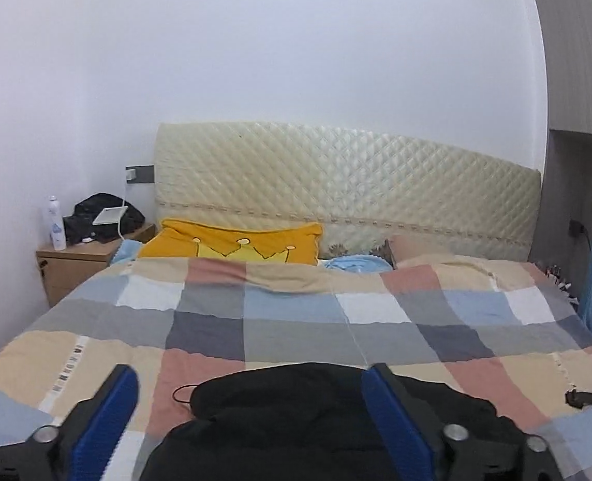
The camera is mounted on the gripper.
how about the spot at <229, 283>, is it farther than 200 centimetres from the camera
No.
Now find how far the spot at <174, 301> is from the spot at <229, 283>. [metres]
0.174 metres.
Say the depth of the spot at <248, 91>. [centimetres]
125.1 centimetres.
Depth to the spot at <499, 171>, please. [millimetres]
1190 millimetres.
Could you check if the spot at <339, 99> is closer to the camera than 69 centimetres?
No.
